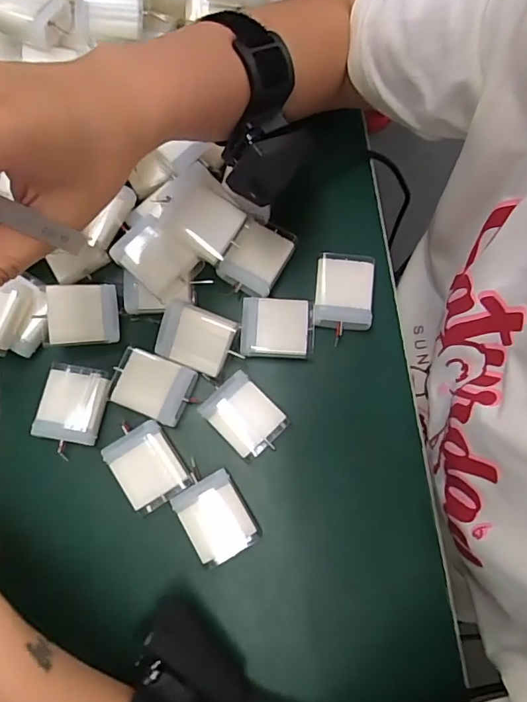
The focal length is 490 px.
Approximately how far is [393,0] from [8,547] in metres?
0.427

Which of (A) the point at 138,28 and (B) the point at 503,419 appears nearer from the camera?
(B) the point at 503,419

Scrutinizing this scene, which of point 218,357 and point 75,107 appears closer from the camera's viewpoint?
point 75,107

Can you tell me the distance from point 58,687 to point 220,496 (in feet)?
0.422

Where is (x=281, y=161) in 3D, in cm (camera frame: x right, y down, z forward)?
(1.0, -11.3, 29.4)

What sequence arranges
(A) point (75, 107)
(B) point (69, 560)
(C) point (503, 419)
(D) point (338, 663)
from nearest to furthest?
(A) point (75, 107), (C) point (503, 419), (D) point (338, 663), (B) point (69, 560)

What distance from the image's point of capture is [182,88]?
0.786 feet

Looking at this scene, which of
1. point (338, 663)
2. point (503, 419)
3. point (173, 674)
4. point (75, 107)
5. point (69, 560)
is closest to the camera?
point (75, 107)

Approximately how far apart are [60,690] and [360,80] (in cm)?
38.6

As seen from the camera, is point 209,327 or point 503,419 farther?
point 209,327

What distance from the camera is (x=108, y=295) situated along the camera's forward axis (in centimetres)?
35.2

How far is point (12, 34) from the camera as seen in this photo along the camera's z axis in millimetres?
342

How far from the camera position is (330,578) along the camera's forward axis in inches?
12.75

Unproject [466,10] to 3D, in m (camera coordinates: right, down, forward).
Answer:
(0.107, -0.179, 0.261)

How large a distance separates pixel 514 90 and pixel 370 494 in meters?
0.254

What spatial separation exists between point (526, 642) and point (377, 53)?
1.159 feet

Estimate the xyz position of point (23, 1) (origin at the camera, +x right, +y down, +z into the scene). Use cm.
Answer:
(-16.9, -24.7, 34.7)

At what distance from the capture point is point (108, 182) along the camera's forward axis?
21.2cm

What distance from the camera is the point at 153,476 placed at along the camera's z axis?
324mm

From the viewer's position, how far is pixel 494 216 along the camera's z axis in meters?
0.316

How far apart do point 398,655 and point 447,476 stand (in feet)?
0.377

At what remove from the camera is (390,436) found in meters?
0.350

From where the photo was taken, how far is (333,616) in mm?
317
